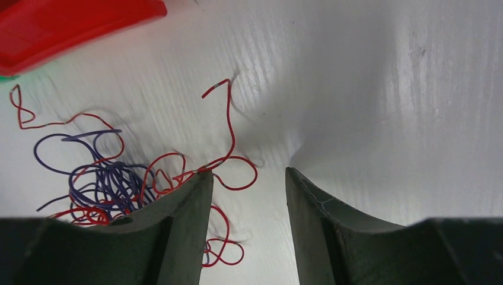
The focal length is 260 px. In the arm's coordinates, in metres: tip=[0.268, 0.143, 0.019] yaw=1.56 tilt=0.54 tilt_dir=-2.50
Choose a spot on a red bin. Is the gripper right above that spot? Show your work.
Red bin: pixel (46, 26)
Going straight down, the gripper lands at: (254, 161)
Offset right in the image ≈ -0.087 m
Offset up in the image ≈ 0.078 m
Image right, in the arm's axes = (cos(yaw), sin(yaw)) = (cos(1.56), sin(1.56)) = (0.011, 1.000)
Image up, in the arm's axes = (-sin(yaw), cos(yaw)) = (-1.000, 0.011)
Move = offset right × image right + offset up × image up = -0.087 × (0.011, 1.000) + 0.078 × (-1.000, 0.011) = (-0.079, -0.086) m
Target = tip + move = (0.268, 0.143) + (-0.079, -0.086) = (0.189, 0.057) m
Distance to move = √((-0.079)² + (-0.086)²) = 0.117 m
Lined up (within 0.02 m)? 0.117 ≥ 0.02, so no
